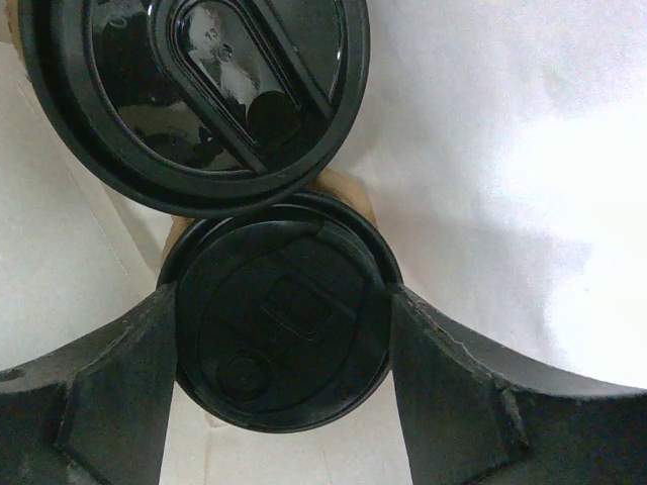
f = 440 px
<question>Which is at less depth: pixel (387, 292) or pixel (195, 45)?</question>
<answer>pixel (195, 45)</answer>
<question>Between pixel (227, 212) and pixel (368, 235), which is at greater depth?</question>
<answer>pixel (368, 235)</answer>
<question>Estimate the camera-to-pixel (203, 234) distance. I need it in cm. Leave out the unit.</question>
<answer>13.2</answer>
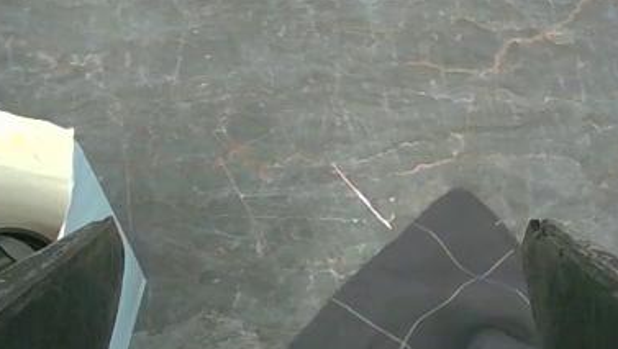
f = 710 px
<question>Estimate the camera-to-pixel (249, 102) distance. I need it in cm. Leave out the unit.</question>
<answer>57.9</answer>
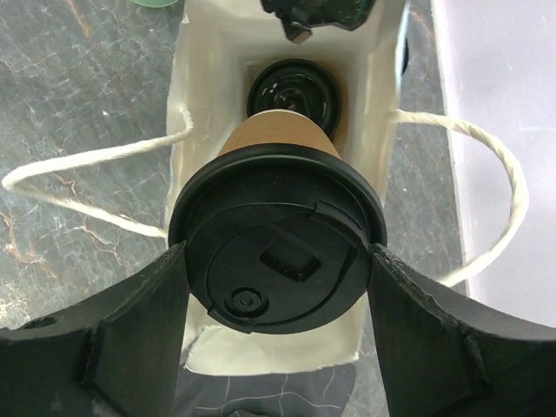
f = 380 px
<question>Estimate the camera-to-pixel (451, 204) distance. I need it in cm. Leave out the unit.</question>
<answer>67.9</answer>
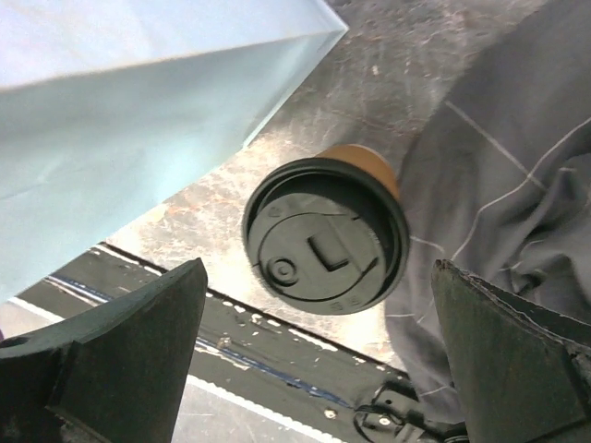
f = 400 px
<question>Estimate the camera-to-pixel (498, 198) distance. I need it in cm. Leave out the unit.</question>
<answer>25.2</answer>
